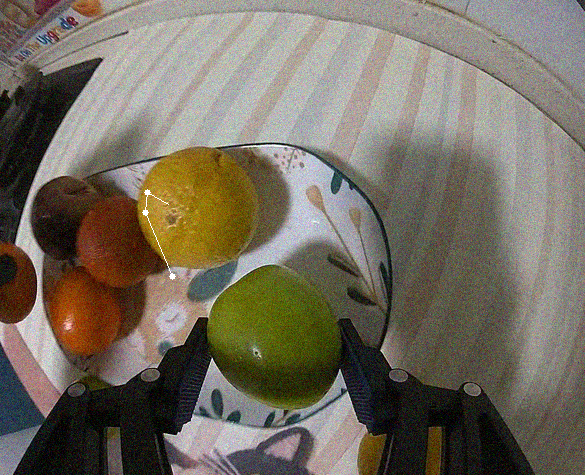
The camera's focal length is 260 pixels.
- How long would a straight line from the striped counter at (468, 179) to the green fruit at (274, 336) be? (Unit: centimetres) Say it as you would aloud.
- Sixteen centimetres
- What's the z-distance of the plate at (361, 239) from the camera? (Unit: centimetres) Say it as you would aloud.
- Thirteen centimetres
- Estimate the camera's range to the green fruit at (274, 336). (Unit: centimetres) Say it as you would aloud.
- Nine centimetres
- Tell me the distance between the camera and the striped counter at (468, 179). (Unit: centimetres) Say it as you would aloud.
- Fifteen centimetres
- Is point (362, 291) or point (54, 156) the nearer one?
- Point (362, 291)
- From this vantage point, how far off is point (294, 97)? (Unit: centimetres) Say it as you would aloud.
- Eighteen centimetres
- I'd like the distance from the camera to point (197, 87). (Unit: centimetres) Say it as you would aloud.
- Twenty centimetres
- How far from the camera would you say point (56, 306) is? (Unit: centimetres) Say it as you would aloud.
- Twelve centimetres
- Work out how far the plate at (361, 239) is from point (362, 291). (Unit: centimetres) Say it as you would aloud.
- Three centimetres
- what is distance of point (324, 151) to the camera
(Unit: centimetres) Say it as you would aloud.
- Seventeen centimetres
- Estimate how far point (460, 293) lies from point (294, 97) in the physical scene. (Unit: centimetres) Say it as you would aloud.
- Eighteen centimetres
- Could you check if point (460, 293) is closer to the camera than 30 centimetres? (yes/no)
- Yes
